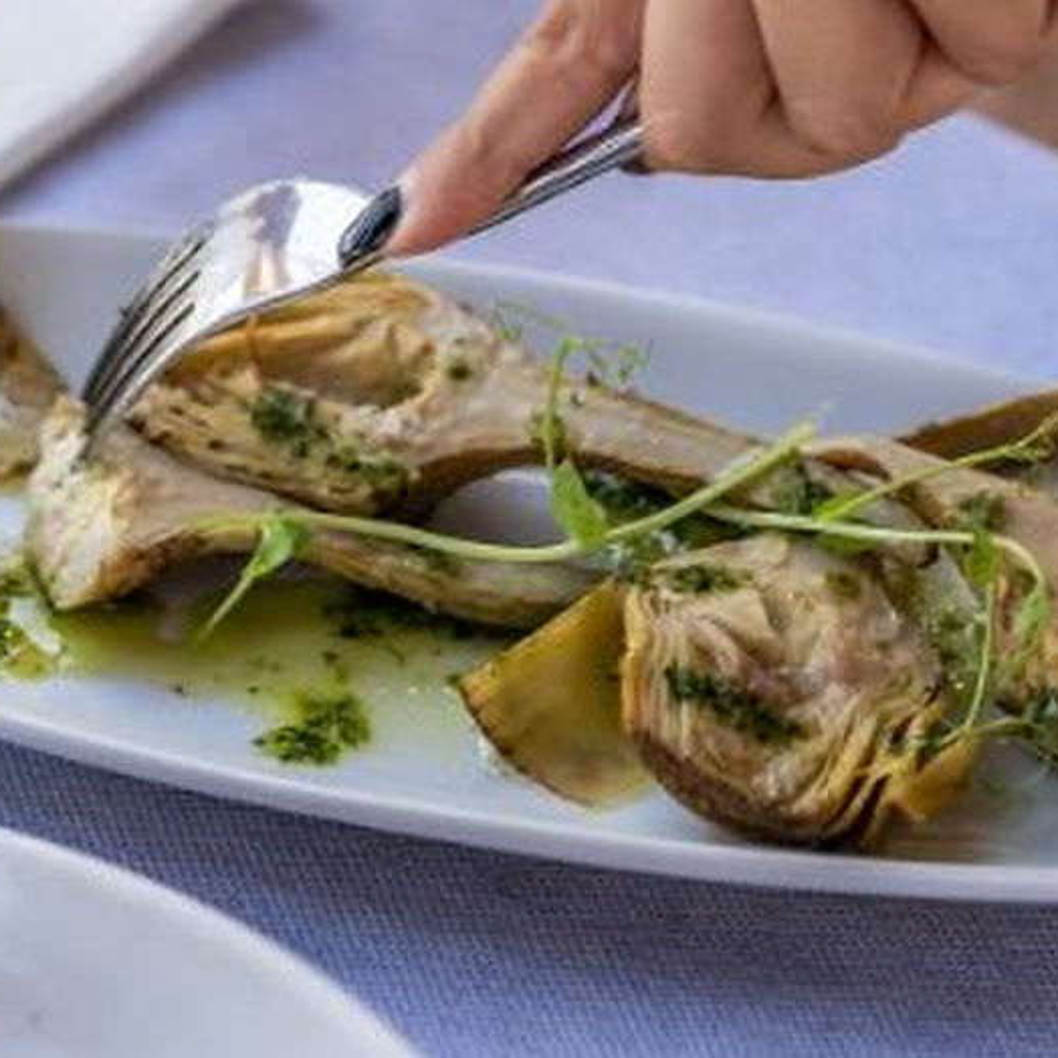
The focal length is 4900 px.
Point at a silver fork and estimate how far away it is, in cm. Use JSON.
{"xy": [289, 261], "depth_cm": 82.1}
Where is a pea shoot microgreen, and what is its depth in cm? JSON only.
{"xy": [822, 517], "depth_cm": 78.8}
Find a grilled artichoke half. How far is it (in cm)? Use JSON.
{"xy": [784, 693], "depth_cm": 76.5}
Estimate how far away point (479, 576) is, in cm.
80.4
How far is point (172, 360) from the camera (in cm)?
82.4
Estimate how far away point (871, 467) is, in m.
0.82
